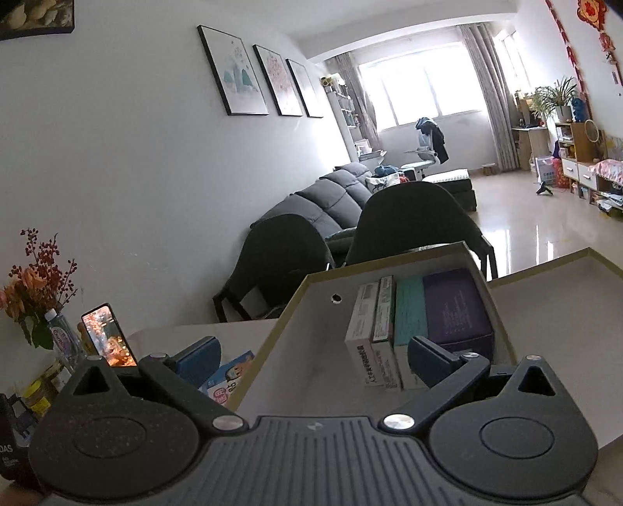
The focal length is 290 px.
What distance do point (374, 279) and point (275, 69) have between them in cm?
246.9

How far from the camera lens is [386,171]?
309.6 centimetres

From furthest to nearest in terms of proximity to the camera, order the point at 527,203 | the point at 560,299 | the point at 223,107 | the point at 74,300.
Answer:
the point at 527,203 → the point at 223,107 → the point at 74,300 → the point at 560,299

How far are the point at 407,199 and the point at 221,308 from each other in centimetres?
85.3

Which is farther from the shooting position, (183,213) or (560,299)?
(183,213)

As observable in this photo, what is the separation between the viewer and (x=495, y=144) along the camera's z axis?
11.766 feet

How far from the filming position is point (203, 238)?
120.0 cm

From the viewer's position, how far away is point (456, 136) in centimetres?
383.0

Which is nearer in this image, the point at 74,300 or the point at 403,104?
the point at 74,300

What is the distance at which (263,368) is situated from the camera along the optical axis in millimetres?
300

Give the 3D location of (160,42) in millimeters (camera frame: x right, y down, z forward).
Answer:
(-781, -1158, 979)

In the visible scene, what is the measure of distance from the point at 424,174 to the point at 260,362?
13.646 feet

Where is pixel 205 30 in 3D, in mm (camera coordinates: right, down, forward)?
(-688, -1513, 1275)

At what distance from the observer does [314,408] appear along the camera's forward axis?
34.7cm

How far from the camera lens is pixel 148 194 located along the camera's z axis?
0.953 metres

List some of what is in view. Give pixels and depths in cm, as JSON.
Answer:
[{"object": "purple box", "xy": [456, 311], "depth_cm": 29.0}, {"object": "teal pack", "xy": [409, 308], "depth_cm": 34.4}]

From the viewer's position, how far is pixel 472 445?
43 mm

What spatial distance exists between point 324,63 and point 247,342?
456.2 centimetres
